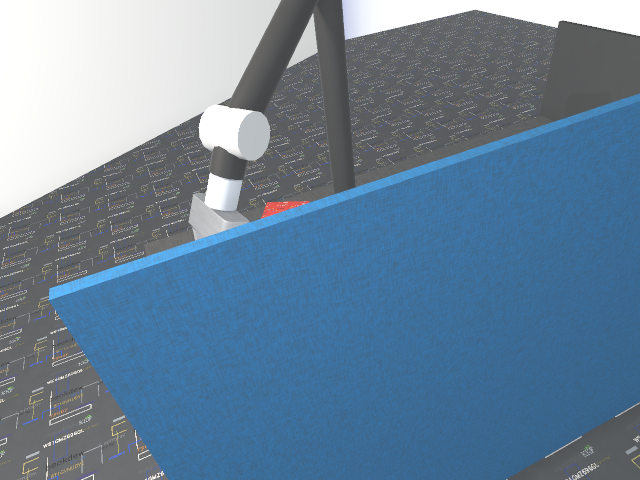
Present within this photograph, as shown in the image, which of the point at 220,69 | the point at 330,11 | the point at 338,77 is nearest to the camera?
the point at 330,11

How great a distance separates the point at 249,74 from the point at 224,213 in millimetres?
226

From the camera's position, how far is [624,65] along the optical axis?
1.566 metres

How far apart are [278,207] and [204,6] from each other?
3.131 m

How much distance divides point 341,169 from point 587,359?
2.633 ft

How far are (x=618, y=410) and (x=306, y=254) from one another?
1.508 metres

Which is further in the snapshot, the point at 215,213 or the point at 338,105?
the point at 338,105

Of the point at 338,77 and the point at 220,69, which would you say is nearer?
the point at 338,77

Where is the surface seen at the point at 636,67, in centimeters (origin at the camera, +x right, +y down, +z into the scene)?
(107.4, -58.5, 153.1)

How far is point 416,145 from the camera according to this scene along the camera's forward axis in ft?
10.691

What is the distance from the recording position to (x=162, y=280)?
510mm

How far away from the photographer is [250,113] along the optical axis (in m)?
0.680

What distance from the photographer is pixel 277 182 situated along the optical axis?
3.047 meters

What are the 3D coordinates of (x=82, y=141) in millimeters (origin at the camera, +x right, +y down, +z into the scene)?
(-1772, -735, 3368)

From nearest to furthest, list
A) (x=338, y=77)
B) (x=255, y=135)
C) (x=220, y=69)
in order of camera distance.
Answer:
(x=255, y=135), (x=338, y=77), (x=220, y=69)

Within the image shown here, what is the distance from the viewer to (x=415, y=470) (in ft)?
3.584

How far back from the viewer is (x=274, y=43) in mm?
737

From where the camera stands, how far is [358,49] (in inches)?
208.76

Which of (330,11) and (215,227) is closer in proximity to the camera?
(215,227)

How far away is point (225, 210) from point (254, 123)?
14.9 cm

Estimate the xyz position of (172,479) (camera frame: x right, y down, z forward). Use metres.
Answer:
(-0.234, 0.379, 0.715)

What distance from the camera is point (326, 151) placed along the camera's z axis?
131.14 inches

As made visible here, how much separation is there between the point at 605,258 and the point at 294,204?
0.959 metres
